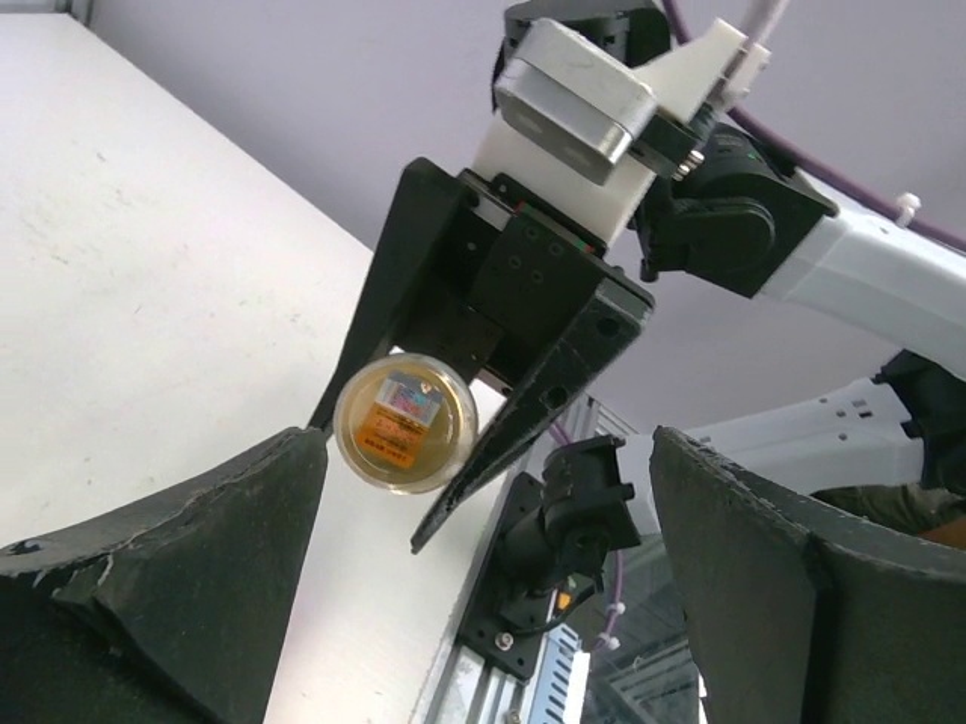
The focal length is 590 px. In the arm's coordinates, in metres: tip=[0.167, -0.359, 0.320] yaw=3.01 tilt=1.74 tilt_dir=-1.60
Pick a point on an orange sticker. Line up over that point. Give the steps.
Orange sticker: pixel (387, 433)
Going straight down, the gripper lands: below the image
Error right in the image ~ -0.015 m
Error up in the image ~ 0.019 m
Image right, in the arm's axes = (cos(yaw), sin(yaw)) = (cos(3.01), sin(3.01)) = (-0.991, 0.131)
Image up, in the arm's axes = (-sin(yaw), cos(yaw)) = (-0.131, -0.991)
Move = error right * image right + error up * image up = -0.015 * (-0.991, 0.131) + 0.019 * (-0.131, -0.991) = (0.012, -0.021) m
Target = tip + move = (0.167, -0.359) + (0.012, -0.021) = (0.179, -0.380) m
Length of the move = sqrt(0.012**2 + (-0.021)**2) = 0.024 m
Lined up to begin with (within 0.02 m)? 0.024 >= 0.02, so no
